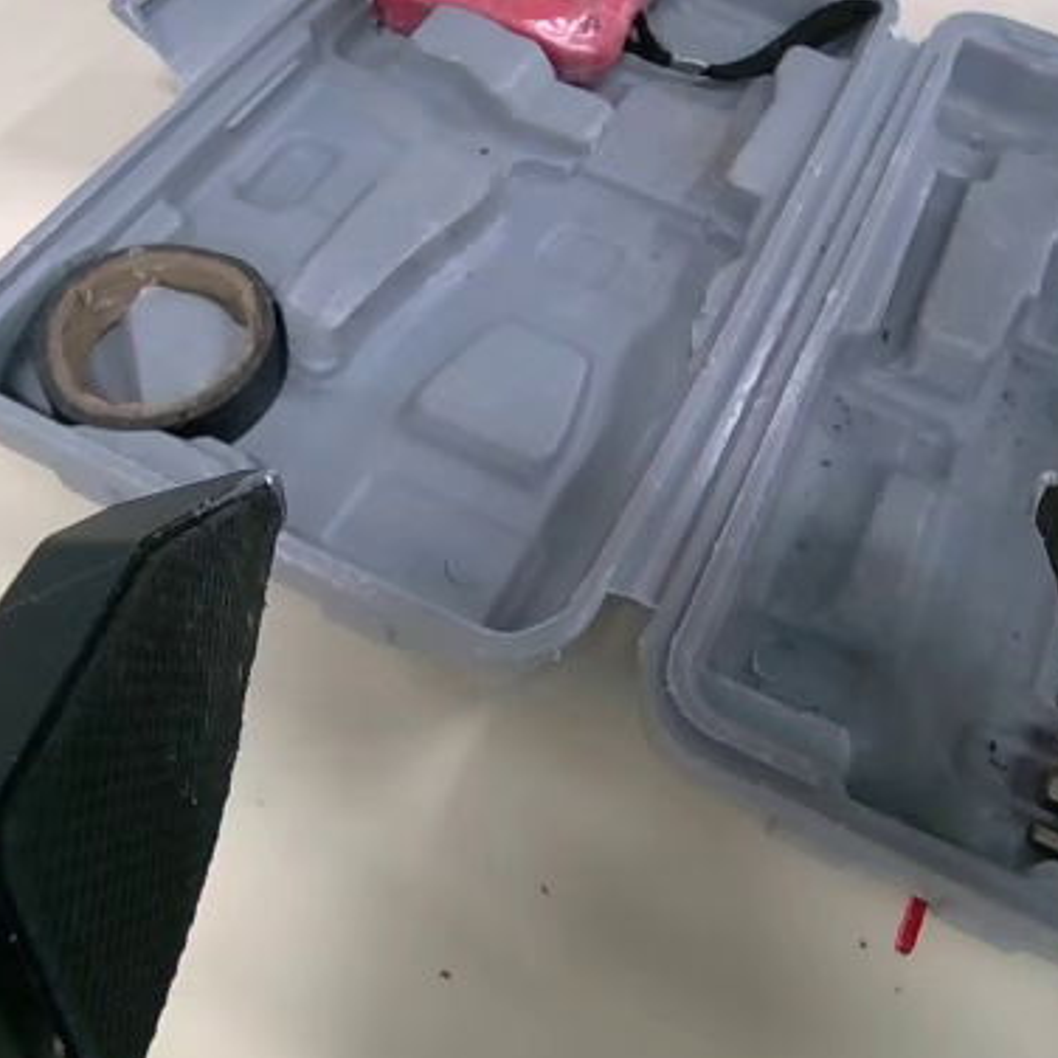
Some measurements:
- How far should the jaws open to grab the black tape roll located at (102, 285)?
A. 6.3 centimeters B. 4.5 centimeters
- B.
